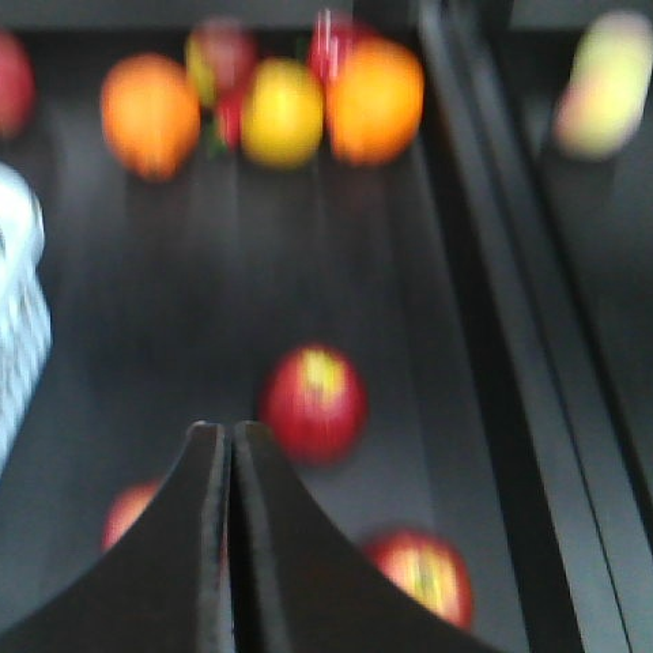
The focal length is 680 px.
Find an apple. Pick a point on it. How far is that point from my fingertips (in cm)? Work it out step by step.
Where the fingertips would meet: at (235, 473), depth ≈ 12.0 cm
Apple: at (314, 400), depth ≈ 44.3 cm
Ahead = object depth − fingertip depth = 44.3 − 12.0 = 32.3 cm
Right of the fingertips ≈ 5.2 cm
Down from the fingertips ≈ 3.3 cm
Distance = √(ahead² + right² + down²) = √(32.3² + 5.2² + 3.3²) = 32.9 cm
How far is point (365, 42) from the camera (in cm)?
67.7
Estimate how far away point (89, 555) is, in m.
0.451
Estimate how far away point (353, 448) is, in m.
0.495
